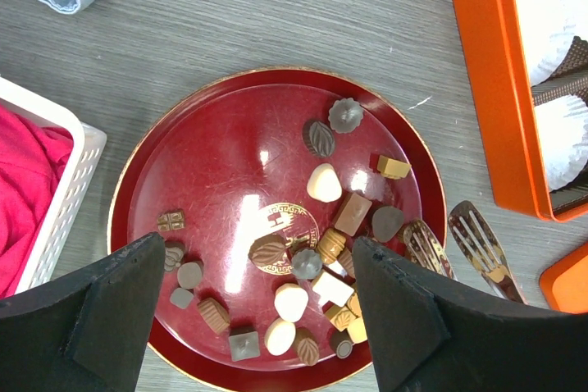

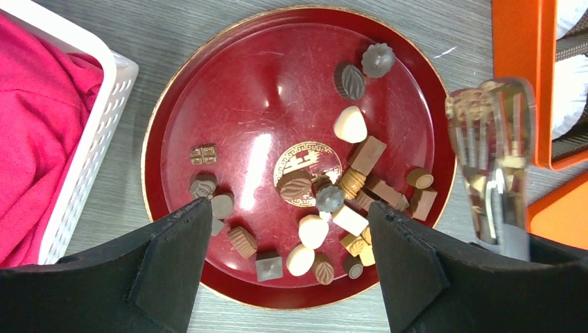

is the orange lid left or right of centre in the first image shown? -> right
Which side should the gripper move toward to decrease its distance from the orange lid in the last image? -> right
